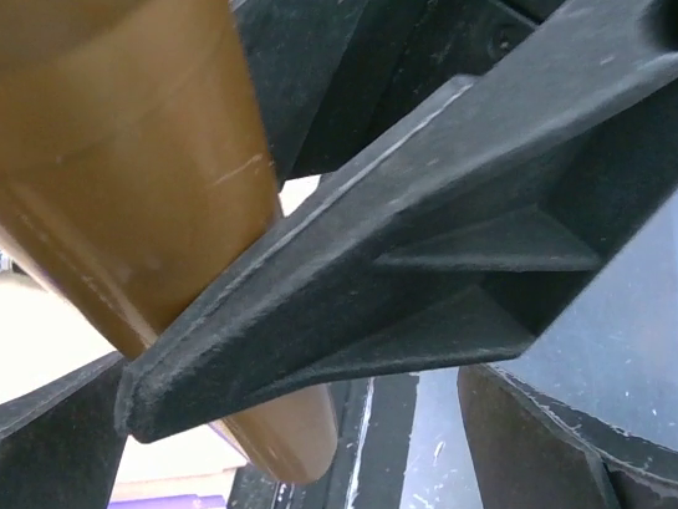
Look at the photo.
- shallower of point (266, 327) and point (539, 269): point (266, 327)
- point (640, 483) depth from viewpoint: 6.5cm
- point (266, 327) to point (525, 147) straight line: 3.8cm
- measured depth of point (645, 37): 6.4cm
